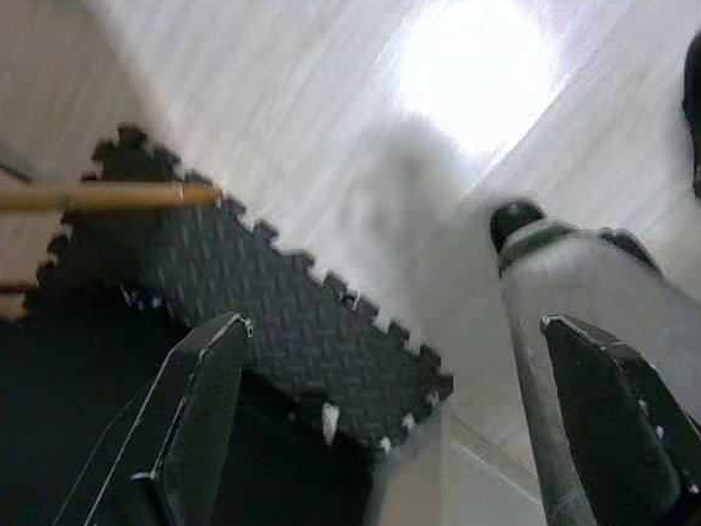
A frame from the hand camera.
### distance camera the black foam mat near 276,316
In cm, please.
About 73.6 centimetres

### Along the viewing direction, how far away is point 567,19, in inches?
About 22.4 inches

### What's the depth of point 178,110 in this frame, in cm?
About 67.5 centimetres

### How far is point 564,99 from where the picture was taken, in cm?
About 59.7 centimetres

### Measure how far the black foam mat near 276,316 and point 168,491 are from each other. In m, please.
About 0.673 metres

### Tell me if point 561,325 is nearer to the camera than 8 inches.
Yes

